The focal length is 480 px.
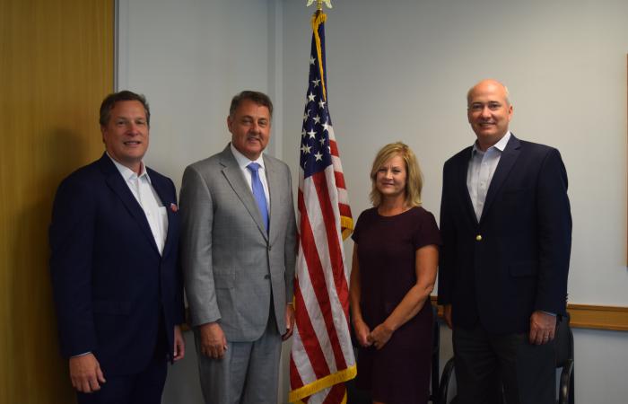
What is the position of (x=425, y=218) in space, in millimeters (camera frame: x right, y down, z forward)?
(529, 79, 2273)

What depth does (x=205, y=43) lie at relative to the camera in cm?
293

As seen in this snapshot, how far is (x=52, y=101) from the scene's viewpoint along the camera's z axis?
1.93 m

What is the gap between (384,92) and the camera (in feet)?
10.7

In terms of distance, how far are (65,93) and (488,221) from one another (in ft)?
6.08

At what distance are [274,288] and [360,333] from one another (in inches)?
18.9

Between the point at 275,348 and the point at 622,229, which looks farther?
the point at 622,229

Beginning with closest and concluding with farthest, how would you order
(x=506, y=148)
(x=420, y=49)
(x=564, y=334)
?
(x=506, y=148) → (x=564, y=334) → (x=420, y=49)

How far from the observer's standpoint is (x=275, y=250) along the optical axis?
215 cm

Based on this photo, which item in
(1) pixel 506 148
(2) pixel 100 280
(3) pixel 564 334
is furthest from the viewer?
(3) pixel 564 334

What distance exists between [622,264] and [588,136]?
2.39ft

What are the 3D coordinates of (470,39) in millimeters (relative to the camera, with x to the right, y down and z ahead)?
(976, -1015, 2994)

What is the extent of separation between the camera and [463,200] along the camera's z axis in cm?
217

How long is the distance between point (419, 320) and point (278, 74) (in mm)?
2143

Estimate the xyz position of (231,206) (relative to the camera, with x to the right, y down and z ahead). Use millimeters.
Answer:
(-351, 21, 2057)

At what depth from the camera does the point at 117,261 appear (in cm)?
177

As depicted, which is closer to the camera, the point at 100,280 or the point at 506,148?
the point at 100,280

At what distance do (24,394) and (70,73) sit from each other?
50.4 inches

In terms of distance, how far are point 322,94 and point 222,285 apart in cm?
108

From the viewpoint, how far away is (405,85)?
125 inches

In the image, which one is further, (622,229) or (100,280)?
(622,229)

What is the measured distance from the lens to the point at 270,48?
3.55m

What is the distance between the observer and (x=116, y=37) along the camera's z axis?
2258 mm
